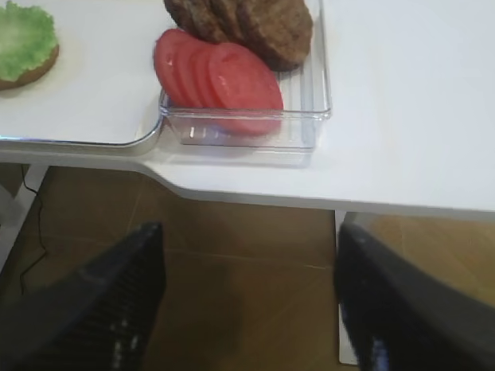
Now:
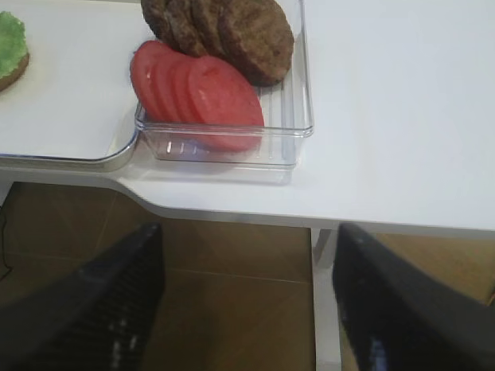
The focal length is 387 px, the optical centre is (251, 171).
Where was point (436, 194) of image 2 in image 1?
[456, 174]
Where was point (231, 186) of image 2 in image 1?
[252, 169]
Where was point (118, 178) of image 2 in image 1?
[145, 162]
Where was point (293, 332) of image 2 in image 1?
[317, 313]
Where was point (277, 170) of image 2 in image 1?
[296, 153]
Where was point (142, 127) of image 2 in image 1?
[165, 113]
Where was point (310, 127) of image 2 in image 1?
[329, 110]
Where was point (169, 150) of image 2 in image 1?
[192, 135]
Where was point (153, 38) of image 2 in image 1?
[175, 26]
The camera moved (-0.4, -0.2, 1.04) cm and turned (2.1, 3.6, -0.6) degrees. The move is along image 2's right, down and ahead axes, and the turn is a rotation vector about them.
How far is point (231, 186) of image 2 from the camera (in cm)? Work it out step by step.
Same point in image 1: (252, 169)
Lens distortion: small
Without the rotation = (252, 169) rotated by (-2.1, -3.6, 0.6) degrees = (228, 183)
Shift in x = 228 − 231 = -3 px, too small to triangulate
Estimated depth ≈ 31.2 cm
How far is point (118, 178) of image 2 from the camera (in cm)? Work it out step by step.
Same point in image 1: (145, 162)
Lens distortion: small
Without the rotation = (145, 162) rotated by (-2.1, -3.6, 0.6) degrees = (118, 175)
Shift in y = 175 − 178 = -3 px, too small to triangulate
Estimated depth ≈ 31.2 cm
